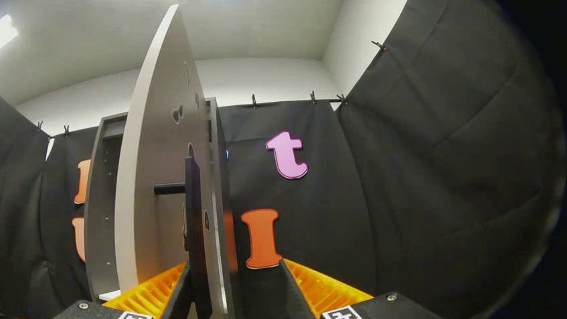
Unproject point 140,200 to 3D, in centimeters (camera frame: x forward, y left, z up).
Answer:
(11.1, 8.9, -3.0)

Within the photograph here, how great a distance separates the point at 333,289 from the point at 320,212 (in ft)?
2.80

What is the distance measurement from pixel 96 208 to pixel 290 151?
0.88 m

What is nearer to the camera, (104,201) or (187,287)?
(187,287)

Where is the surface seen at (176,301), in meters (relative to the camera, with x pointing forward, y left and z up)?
(0.079, 0.051, -0.086)

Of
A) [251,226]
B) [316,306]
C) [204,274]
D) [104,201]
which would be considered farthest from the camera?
[251,226]

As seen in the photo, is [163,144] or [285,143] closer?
[163,144]

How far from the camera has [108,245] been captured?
0.23m

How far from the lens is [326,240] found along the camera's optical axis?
2.855 ft

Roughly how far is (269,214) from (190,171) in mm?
777

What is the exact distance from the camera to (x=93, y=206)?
8.77 inches

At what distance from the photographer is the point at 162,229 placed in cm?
13.7

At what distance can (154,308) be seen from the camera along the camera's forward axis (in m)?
0.07

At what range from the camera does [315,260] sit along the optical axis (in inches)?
32.47

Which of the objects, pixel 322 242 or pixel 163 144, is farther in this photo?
pixel 322 242

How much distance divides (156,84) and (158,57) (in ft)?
0.14

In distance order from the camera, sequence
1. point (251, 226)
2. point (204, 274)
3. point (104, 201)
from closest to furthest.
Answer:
1. point (204, 274)
2. point (104, 201)
3. point (251, 226)

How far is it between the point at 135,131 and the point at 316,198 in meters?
0.89

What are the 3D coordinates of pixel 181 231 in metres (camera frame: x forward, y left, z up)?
(0.177, 0.095, -0.079)

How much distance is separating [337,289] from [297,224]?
819mm

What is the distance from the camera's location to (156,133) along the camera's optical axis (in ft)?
0.51

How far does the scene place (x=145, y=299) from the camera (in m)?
0.07

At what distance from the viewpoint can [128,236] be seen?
3.63 inches
